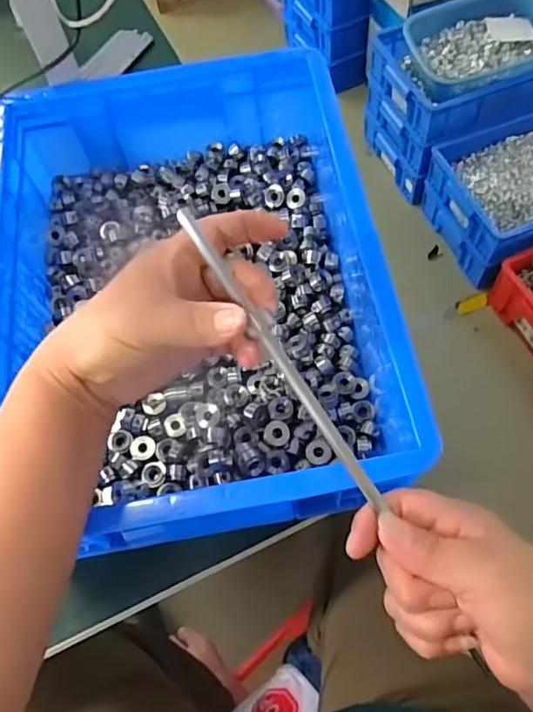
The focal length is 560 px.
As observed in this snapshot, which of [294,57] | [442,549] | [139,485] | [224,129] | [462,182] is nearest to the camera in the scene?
[442,549]

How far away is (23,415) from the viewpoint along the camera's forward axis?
11.81 inches

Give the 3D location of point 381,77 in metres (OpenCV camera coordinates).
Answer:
(0.301, -0.732, 1.468)

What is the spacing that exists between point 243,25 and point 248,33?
0.035 metres

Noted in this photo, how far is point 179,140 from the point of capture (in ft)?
1.934

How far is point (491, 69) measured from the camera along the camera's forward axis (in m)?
1.371

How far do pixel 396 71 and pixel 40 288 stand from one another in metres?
1.225

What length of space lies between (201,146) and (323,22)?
132.2 centimetres

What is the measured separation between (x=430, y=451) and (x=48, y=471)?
0.221 meters

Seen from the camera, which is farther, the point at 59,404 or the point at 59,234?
the point at 59,234

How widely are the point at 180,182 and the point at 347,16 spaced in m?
1.359

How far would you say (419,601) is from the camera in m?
0.287

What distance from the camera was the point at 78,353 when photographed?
303mm

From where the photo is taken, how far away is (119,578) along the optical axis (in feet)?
1.393

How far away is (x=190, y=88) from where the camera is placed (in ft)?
1.742

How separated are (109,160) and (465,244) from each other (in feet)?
3.429

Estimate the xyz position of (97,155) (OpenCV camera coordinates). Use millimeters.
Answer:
(-175, -207, 585)

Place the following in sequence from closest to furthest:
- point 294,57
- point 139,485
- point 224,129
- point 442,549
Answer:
1. point 442,549
2. point 139,485
3. point 294,57
4. point 224,129

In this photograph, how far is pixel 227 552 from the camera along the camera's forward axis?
0.432 meters

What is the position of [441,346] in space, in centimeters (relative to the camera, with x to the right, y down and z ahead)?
(44.5, -2.4, 140.4)

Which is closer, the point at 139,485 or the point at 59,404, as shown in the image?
the point at 59,404

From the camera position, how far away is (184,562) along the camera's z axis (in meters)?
0.431

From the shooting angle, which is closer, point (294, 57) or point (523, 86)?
point (294, 57)
